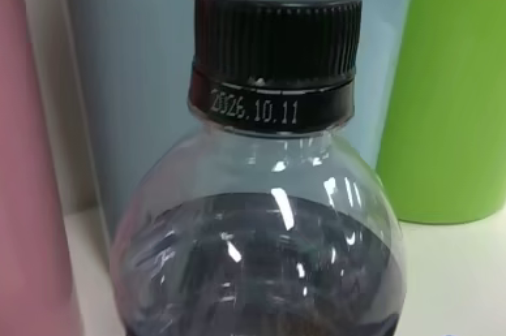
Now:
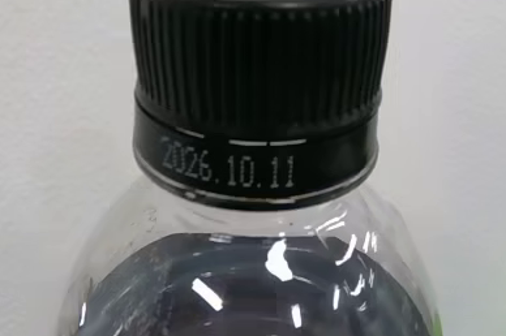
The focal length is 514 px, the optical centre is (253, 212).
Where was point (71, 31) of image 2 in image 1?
out of view
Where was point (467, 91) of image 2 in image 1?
out of view
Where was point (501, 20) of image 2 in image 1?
out of view
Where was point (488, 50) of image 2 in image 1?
out of view
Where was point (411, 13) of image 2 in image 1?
out of view
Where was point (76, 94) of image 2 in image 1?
out of view
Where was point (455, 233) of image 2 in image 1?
out of view
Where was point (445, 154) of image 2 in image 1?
out of view
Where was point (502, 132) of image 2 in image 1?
out of view
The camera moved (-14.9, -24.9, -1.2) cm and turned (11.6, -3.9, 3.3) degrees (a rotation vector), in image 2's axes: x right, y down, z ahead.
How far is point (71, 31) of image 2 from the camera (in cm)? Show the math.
Match in image 1: out of view, so can't triangulate
Depth by eye: about 21.3 cm
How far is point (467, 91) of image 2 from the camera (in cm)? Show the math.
Match in image 1: out of view, so can't triangulate
Depth by eye: about 26.6 cm
